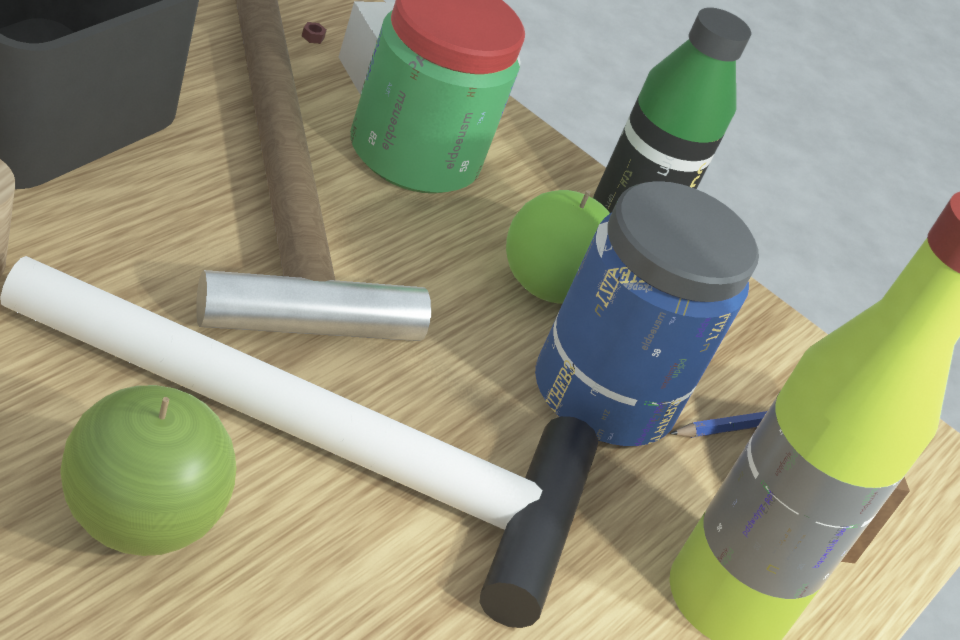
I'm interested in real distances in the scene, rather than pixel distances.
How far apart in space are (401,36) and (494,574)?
0.305m

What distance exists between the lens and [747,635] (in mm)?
651

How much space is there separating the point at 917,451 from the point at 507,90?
324 mm

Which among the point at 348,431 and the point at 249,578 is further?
the point at 348,431

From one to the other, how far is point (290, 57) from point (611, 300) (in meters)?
0.314

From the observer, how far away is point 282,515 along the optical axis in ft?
2.087

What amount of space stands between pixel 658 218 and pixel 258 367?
0.194 meters

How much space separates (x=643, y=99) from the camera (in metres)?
0.798

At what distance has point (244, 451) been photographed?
0.656 metres

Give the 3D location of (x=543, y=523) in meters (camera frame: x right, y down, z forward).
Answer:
(0.028, 0.088, 0.642)

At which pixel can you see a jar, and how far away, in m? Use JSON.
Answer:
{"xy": [646, 312], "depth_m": 0.667}

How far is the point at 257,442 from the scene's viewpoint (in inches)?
26.05

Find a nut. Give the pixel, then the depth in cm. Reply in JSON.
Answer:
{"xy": [314, 32], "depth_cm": 90.5}

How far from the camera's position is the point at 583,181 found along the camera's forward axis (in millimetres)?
888

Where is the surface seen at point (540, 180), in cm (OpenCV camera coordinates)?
(3.6, -8.3, 87.6)

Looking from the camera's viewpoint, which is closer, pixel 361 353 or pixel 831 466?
pixel 831 466

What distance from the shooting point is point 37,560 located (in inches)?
22.96

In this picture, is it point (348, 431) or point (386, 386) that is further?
point (386, 386)

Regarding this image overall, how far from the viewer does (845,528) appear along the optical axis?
604mm
